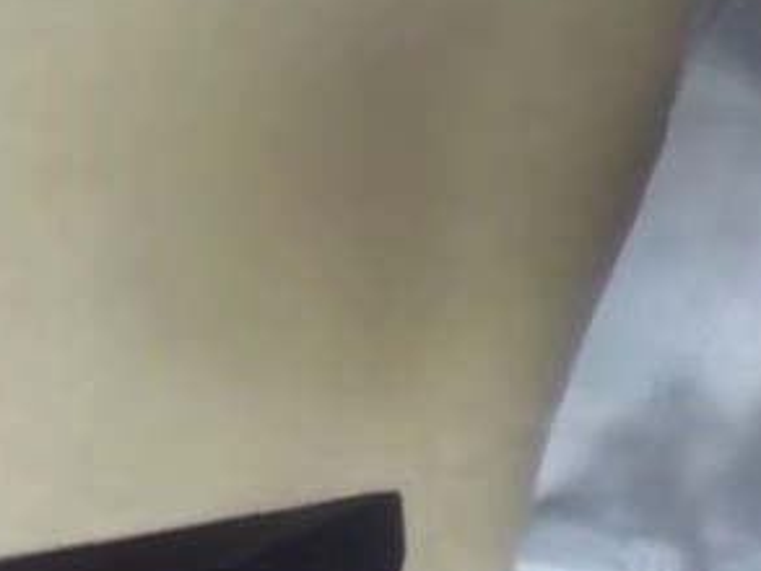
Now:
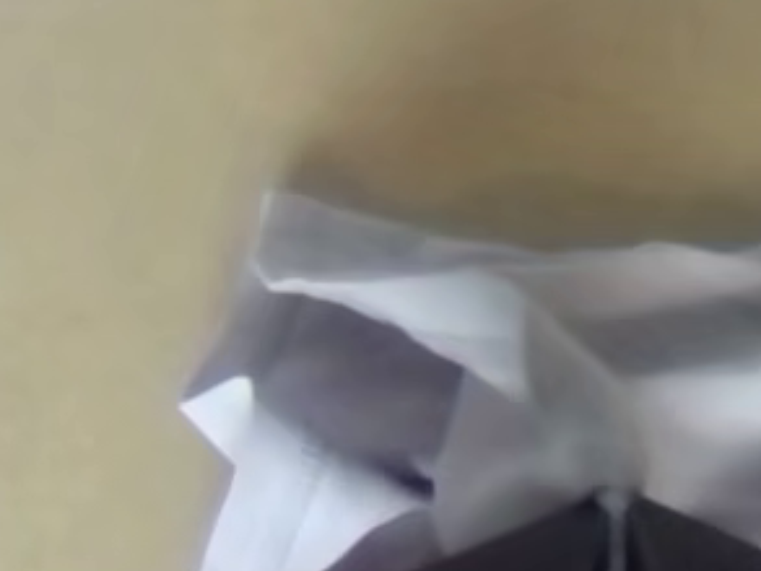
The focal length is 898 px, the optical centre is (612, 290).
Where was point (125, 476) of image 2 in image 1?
[526, 239]
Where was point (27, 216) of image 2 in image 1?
out of view
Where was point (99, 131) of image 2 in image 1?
out of view
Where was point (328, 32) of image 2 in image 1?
out of view
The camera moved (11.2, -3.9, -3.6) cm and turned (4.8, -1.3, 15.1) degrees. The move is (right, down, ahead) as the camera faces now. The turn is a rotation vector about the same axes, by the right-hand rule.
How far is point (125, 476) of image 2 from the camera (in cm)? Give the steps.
In image 1: (526, 239)
Lens distortion: too large to triangulate
Depth by eye ≈ 20.2 cm
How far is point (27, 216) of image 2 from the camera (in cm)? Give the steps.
In image 1: out of view, so can't triangulate
Depth by eye ≈ 22.1 cm
